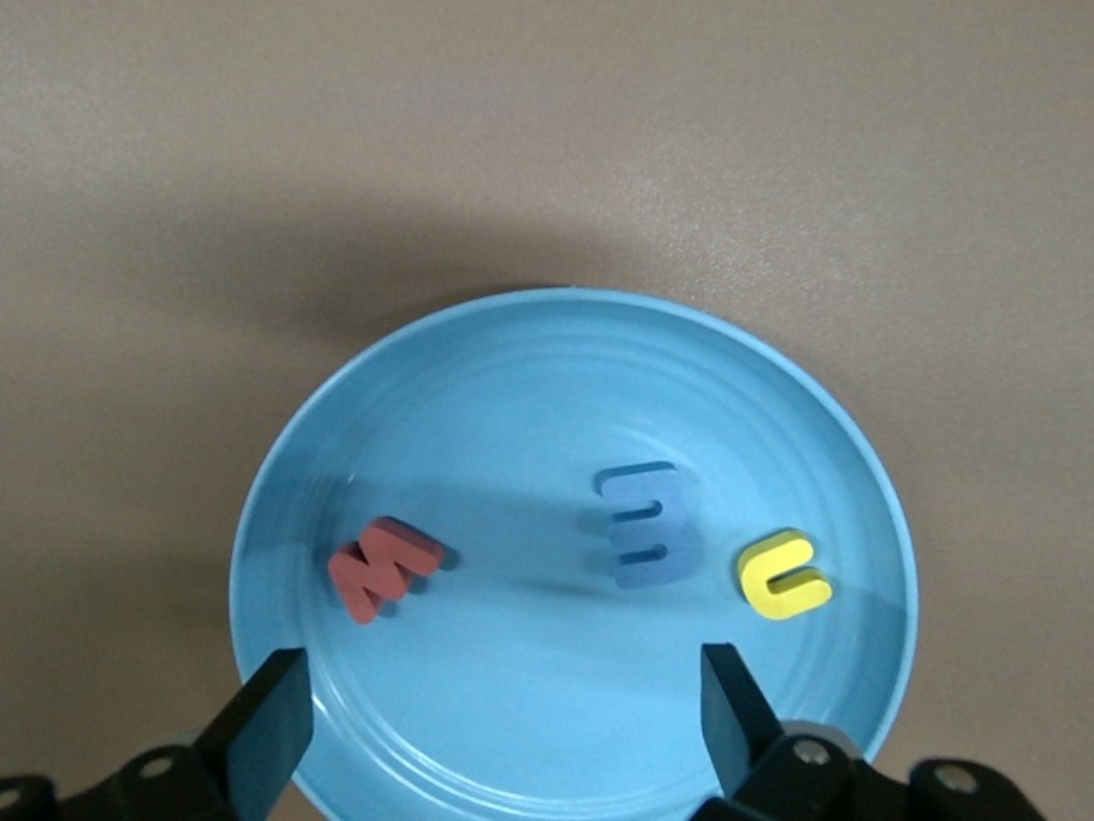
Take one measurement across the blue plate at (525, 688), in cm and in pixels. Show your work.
Actual span ≈ 18.9 cm
Opposite edges: (235, 555), (911, 555)
Apparent span = 911 - 235 = 676 px
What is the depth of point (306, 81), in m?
0.184
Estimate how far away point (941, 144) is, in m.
0.182
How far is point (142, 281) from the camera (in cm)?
19.7
